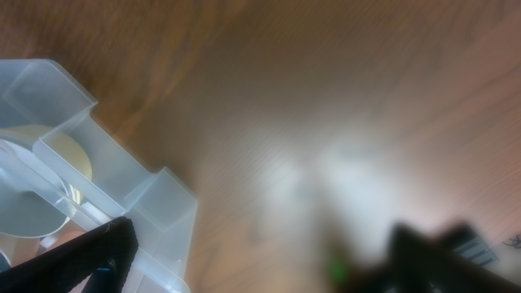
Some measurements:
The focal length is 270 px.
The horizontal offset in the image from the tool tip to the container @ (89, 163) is 8.1 inches to the left.
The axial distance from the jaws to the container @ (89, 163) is 8.2 inches.
